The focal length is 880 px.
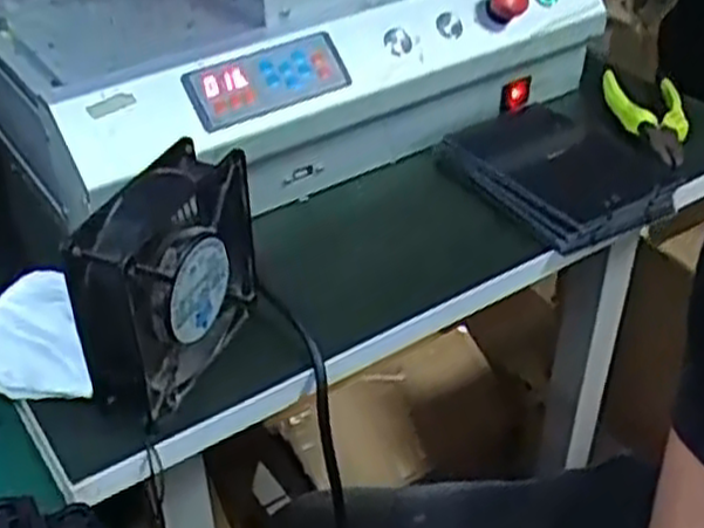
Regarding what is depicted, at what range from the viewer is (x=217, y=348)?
53.5 cm

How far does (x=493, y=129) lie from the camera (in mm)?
712

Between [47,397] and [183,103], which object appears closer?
[47,397]

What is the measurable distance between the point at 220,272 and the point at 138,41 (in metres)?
0.196

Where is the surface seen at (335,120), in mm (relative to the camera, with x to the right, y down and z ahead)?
(-11, -99, 606)

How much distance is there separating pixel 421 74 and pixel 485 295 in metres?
0.170

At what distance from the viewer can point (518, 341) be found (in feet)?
3.611

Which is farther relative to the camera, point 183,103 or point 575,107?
point 575,107

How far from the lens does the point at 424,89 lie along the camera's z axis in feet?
2.115

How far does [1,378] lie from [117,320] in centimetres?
9.4

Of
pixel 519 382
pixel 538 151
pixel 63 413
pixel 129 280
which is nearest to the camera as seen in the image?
pixel 129 280

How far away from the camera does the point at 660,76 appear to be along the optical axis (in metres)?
0.748

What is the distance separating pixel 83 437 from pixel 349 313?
0.310 m

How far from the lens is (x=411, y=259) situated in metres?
0.744

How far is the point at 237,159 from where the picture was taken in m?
0.467

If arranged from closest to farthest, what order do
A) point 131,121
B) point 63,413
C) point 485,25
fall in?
point 63,413 < point 131,121 < point 485,25

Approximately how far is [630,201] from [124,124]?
34.1cm

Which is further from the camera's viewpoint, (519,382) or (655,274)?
(519,382)

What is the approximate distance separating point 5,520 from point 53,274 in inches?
8.74

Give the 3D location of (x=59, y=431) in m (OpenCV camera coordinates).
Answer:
(-0.161, 0.092, 0.478)

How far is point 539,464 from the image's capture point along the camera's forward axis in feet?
2.972

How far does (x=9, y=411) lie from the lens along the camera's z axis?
51.2 cm

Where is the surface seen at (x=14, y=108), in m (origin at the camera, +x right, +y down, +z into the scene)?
(-0.238, -0.110, 0.608)
